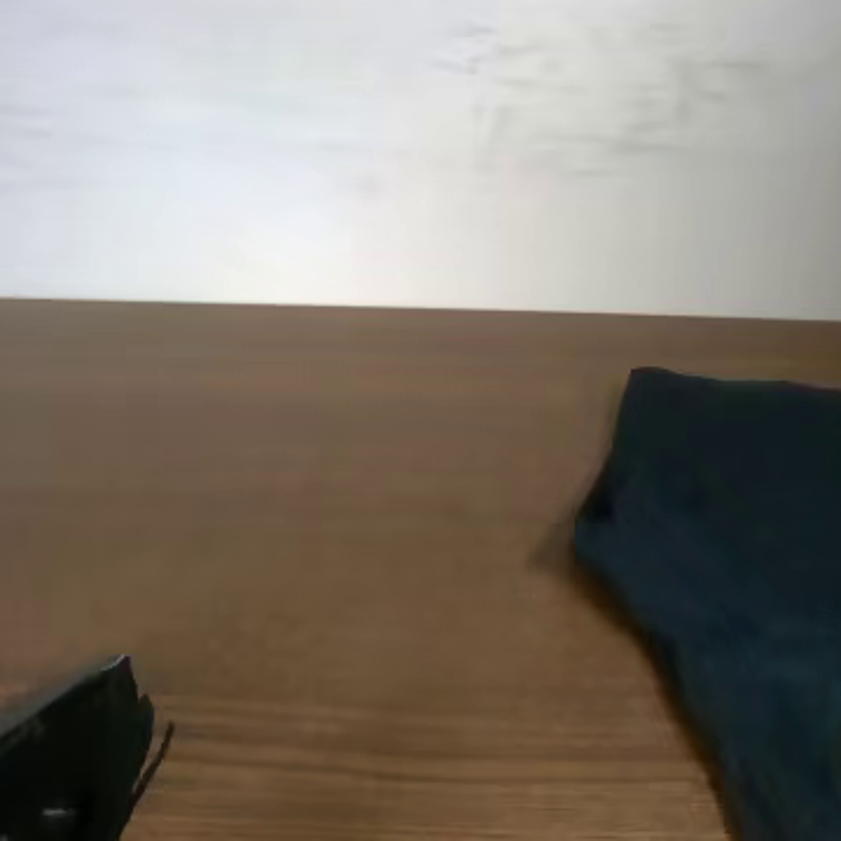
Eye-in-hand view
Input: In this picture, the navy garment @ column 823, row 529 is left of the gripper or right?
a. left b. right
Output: b
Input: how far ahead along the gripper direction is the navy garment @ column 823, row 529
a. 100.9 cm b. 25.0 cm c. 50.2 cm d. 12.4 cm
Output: b
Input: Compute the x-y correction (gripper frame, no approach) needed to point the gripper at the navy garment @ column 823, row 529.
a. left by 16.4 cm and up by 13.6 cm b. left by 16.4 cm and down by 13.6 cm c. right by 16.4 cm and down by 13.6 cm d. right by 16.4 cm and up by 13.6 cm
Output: c
